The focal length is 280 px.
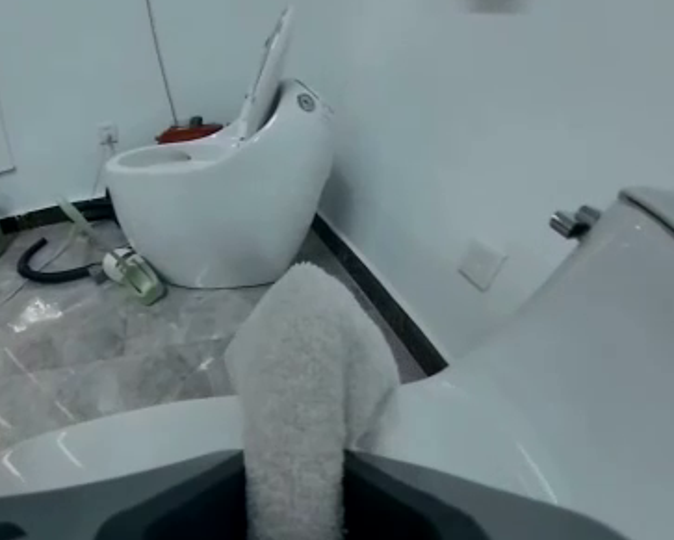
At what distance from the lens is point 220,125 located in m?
1.096

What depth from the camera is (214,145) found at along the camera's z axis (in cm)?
89.1

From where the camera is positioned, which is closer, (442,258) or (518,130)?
(518,130)

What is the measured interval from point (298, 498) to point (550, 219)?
58.2 centimetres

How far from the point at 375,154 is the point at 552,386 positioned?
828 millimetres

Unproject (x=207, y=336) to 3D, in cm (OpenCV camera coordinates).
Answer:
(-36.1, 18.1, 71.0)

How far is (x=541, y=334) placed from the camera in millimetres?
208

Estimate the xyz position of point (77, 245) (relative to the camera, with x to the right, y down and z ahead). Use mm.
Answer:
(-1112, -149, 925)

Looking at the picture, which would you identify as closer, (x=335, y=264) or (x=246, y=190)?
(x=246, y=190)

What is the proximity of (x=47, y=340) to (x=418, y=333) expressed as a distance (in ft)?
3.609

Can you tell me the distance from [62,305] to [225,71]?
3.949 ft

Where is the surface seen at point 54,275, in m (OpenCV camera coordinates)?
(-1.014, -0.021, 0.727)

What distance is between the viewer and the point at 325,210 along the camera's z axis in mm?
1239

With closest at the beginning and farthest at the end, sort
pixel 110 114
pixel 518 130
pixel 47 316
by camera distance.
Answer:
pixel 518 130
pixel 47 316
pixel 110 114

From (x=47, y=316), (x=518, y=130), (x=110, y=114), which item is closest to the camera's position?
(x=518, y=130)

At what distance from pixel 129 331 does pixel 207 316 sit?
0.776 feet

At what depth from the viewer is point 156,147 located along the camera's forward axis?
81.7 centimetres

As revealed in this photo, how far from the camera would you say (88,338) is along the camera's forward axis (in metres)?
0.596

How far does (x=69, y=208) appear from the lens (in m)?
0.488

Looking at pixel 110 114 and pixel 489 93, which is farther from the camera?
pixel 110 114

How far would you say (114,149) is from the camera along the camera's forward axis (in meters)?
1.067

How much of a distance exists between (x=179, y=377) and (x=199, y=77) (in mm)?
1296

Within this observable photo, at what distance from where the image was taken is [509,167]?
20.50 inches
